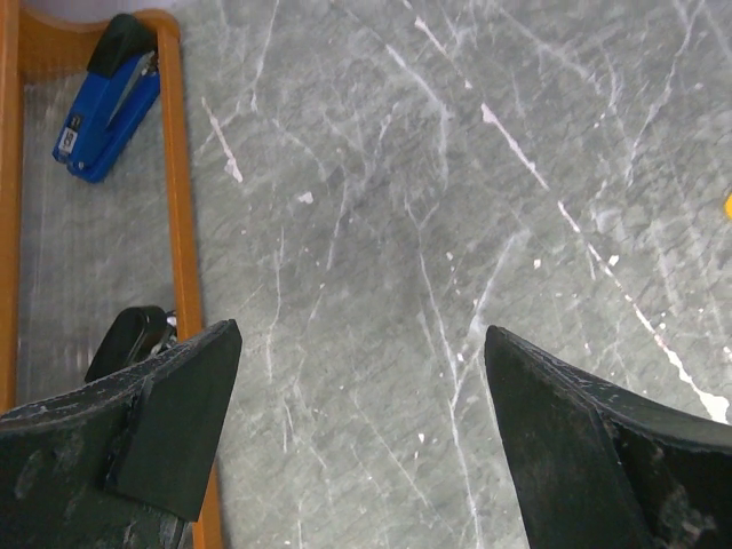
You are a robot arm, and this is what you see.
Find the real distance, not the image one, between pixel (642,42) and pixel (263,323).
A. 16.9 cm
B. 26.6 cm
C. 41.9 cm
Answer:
C
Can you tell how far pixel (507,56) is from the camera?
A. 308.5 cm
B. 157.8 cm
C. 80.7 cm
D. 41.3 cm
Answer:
D
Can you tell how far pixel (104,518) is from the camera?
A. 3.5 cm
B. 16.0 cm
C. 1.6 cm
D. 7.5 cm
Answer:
D
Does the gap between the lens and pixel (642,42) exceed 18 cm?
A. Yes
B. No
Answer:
A
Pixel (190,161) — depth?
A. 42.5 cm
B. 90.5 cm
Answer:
A
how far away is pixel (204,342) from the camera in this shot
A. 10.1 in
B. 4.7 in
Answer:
B
